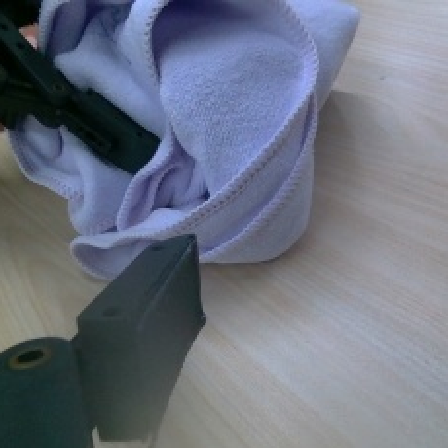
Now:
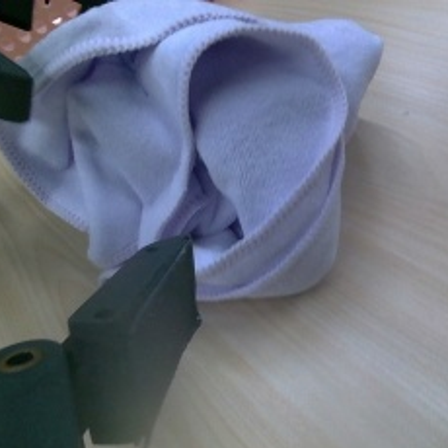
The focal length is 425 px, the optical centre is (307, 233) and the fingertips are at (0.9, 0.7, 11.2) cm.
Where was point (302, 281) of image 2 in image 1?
[273, 246]
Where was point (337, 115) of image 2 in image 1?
[309, 74]
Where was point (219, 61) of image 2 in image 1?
[185, 15]
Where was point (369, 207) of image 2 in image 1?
[344, 172]
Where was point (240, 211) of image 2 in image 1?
[205, 169]
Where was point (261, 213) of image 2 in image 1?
[228, 172]
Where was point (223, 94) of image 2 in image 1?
[188, 47]
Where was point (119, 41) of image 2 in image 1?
out of view
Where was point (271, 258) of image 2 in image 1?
[238, 220]
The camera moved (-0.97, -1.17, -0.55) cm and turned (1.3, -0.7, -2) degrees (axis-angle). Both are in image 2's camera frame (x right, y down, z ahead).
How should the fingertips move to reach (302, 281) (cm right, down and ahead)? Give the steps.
Same point in image 1: (273, 246)
Lens distortion: small
With the camera's turn undone = (273, 246) rotated by (-1.3, 0.7, 2) degrees = (278, 255)
Shift in y = 255 - 281 = -26 px
Pixels from centre = 255 - 233 = 22 px
Depth = (focal length * move down - pixels from centre * move ahead) / shift = (425 * (-1.17) - 22 * (-0.55)) / (-26) = (-497.25 - (-12.1)) / (-26) = -485.15 / (-26) = 18.7 cm
Right of the camera = (x - centre x) * depth / focal length = (302 - 307) * 18.7 / 425 = -0.2 cm
Down from the camera = (y - centre y) * depth / focal length = (281 - 233) * 18.7 / 425 = 2.1 cm
Offset = (right, down, depth) - fingertips = (-0.2, 2.1, 18.7) - (0.9, 0.7, 11.2) = (-1.1, 1.4, 7.5) cm
Between the fingers? no
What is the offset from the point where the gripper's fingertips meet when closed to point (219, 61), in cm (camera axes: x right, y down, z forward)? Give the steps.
Same point in image 1: (185, 15)
Lens distortion: small
With the camera's turn undone = (185, 15) rotated by (-1.3, 0.7, 2) degrees = (199, 24)
Shift in y = 24 - 61 = -37 px
Pixels from centre = 24 - 233 = -209 px
Depth = (focal length * move down - pixels from centre * move ahead) / shift = (425 * (-1.17) - (-209) * (-0.55)) / (-37) = (-497.25 - 114.95) / (-37) = -612.2 / (-37) = 16.5 cm
Right of the camera = (x - centre x) * depth / focal length = (219 - 307) * 16.5 / 425 = -3.4 cm
Down from the camera = (y - centre y) * depth / focal length = (61 - 233) * 16.5 / 425 = -6.7 cm
Offset = (right, down, depth) - fingertips = (-3.4, -6.7, 16.5) - (0.9, 0.7, 11.2) = (-4.3, -7.4, 5.3) cm
Between the fingers? no
